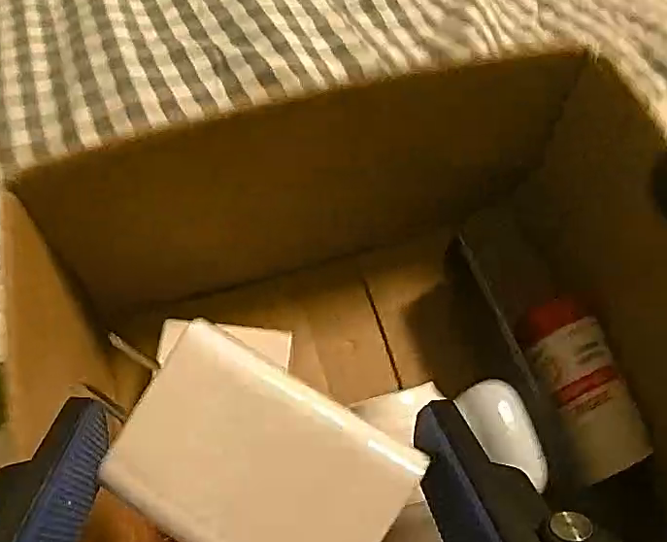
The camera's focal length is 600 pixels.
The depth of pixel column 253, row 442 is 102 mm.
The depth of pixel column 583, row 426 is 217 mm.
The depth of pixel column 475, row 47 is 360 mm.
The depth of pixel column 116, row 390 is 233 mm.
